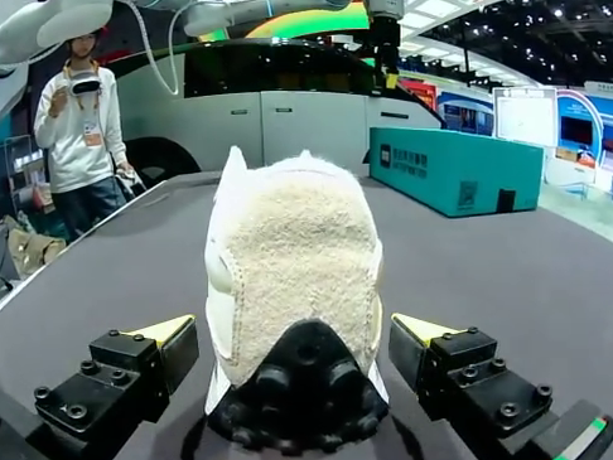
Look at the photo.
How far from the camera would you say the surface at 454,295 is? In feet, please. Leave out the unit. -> 0.7
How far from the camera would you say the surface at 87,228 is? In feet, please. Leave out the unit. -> 3.2
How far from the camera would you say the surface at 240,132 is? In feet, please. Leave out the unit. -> 7.6
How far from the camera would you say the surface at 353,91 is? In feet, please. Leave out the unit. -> 8.1
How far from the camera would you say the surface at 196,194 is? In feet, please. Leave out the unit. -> 1.9
